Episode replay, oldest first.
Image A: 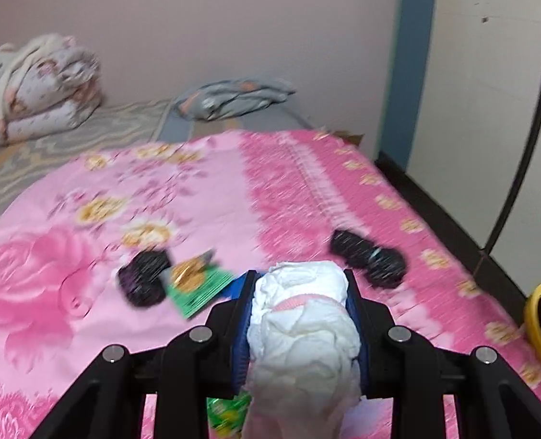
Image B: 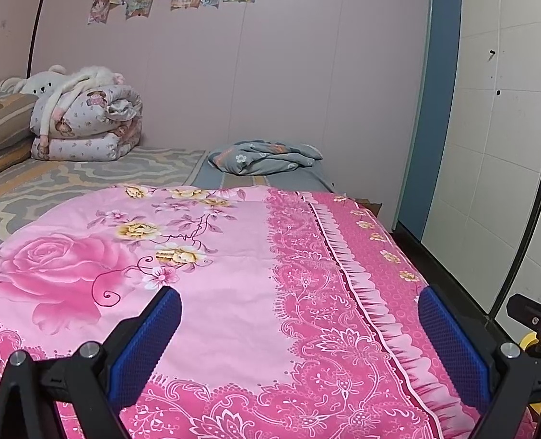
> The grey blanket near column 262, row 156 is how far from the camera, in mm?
Looks like 1354 mm.
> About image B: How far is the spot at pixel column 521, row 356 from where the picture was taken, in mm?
It's about 53 mm away.
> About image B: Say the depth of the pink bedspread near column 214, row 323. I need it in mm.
Depth: 388 mm.
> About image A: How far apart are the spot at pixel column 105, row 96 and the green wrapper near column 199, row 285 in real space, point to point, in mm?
Best guess: 1731 mm.
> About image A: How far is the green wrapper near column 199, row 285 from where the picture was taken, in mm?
It's about 335 mm away.
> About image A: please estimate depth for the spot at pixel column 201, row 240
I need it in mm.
442 mm from the camera.
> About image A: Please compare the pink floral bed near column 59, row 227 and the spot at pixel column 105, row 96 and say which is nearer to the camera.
The pink floral bed near column 59, row 227, I think.
